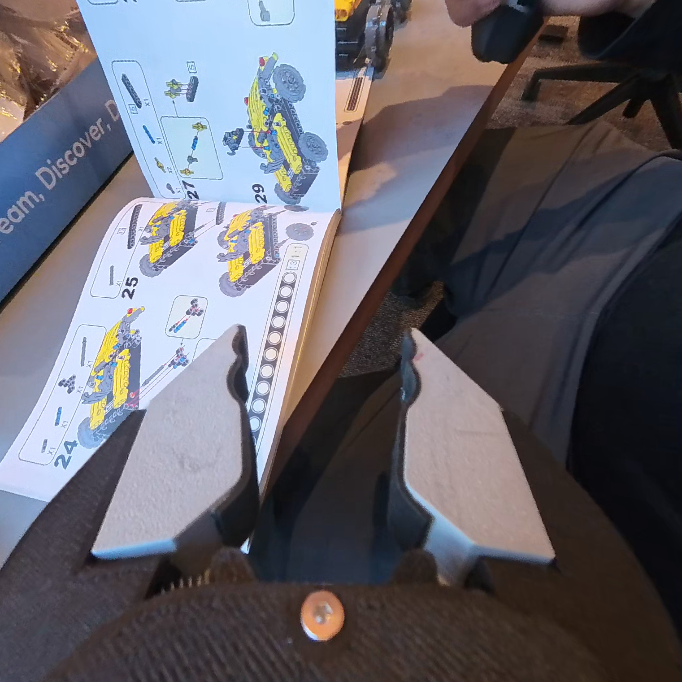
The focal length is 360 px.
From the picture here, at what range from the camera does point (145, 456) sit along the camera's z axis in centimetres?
7.5

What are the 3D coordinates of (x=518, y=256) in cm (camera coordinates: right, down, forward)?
(14.7, -6.9, 31.5)

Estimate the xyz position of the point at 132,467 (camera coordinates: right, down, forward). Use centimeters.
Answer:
(-4.4, 2.7, 7.2)

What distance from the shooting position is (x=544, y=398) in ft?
0.78

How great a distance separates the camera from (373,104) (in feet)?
0.93

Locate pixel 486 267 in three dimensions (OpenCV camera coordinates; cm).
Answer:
(12.8, -6.4, 33.4)

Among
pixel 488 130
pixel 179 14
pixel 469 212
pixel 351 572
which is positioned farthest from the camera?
pixel 488 130

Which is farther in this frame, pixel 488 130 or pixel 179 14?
pixel 488 130

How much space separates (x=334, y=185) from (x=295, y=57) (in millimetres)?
56

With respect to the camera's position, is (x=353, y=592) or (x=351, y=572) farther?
(x=351, y=572)

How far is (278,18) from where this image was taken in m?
0.16

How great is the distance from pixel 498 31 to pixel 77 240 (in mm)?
286

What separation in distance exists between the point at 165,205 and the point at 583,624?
249 millimetres

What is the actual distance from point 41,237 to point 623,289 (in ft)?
1.25

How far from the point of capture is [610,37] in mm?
247

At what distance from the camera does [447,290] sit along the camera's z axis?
404 millimetres

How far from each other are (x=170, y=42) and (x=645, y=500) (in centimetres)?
30.9

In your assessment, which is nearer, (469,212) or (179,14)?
(179,14)

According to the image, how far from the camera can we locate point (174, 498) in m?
0.07

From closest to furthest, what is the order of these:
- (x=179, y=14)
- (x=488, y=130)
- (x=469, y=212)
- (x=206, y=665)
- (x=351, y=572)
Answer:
(x=206, y=665) → (x=179, y=14) → (x=351, y=572) → (x=469, y=212) → (x=488, y=130)

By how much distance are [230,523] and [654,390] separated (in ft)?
0.71

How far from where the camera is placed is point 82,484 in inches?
2.69

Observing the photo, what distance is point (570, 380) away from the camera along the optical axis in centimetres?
23.7
